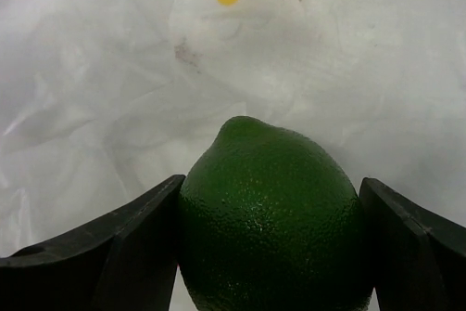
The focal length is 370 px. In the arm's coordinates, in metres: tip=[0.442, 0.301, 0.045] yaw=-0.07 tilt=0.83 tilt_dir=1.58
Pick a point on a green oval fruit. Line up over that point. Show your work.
Green oval fruit: at (272, 237)
Going straight down, the gripper lands at: (273, 184)
Gap right in the image ≈ 0.005 m
Gap up in the image ≈ -0.007 m
Image right, in the arm's axes = (cos(yaw), sin(yaw)) = (cos(-0.07), sin(-0.07)) = (0.998, -0.070)
Image up, in the arm's axes = (-sin(yaw), cos(yaw)) = (0.070, 0.998)
Move = gap right × image right + gap up × image up = 0.005 × (0.998, -0.070) + (-0.007) × (0.070, 0.998) = (0.005, -0.007) m
Goal = tip + move = (0.442, 0.301) + (0.005, -0.007) = (0.447, 0.294) m
Length of the move = √(0.005² + (-0.007)²) = 0.009 m
Already lined up (within 0.02 m)? 0.009 < 0.02, so yes
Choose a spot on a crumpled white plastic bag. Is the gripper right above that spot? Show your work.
Crumpled white plastic bag: at (351, 33)
Going straight down, the gripper lands at: (273, 184)
Gap right in the image ≈ 0.035 m
Gap up in the image ≈ 0.067 m
Image right, in the arm's axes = (cos(yaw), sin(yaw)) = (cos(-0.07), sin(-0.07)) = (0.998, -0.070)
Image up, in the arm's axes = (-sin(yaw), cos(yaw)) = (0.070, 0.998)
Move = gap right × image right + gap up × image up = 0.035 × (0.998, -0.070) + 0.067 × (0.070, 0.998) = (0.040, 0.064) m
Goal = tip + move = (0.442, 0.301) + (0.040, 0.064) = (0.482, 0.365) m
Length of the move = √(0.040² + 0.064²) = 0.075 m
Lined up (within 0.02 m)? 0.075 ≥ 0.02, so no
